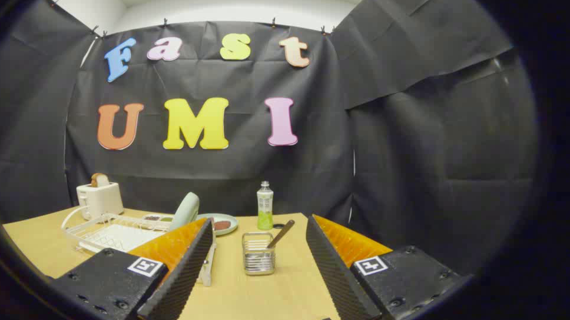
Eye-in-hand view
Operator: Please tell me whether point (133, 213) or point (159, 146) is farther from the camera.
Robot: point (159, 146)
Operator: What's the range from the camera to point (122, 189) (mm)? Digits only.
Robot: 747
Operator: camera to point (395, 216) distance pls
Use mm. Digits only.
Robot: 746
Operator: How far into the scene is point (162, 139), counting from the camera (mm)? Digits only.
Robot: 844
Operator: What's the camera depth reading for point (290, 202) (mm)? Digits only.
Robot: 1014
